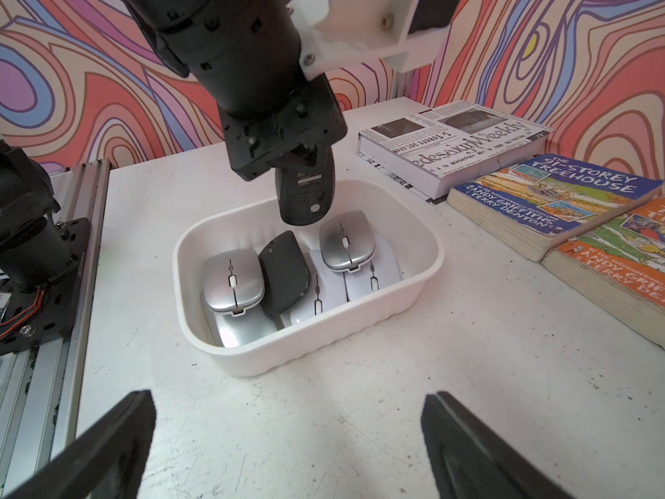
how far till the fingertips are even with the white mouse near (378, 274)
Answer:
~7.4 in.
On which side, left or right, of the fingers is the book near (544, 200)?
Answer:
Right.
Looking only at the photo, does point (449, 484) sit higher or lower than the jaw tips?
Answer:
Lower.
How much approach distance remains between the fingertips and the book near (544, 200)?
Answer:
~11.0 in.
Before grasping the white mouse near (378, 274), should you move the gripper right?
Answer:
Yes.
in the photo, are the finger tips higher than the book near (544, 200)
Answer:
No.
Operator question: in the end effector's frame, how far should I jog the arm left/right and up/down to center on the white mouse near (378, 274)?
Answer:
Right by 3.4 in, down by 2.5 in.
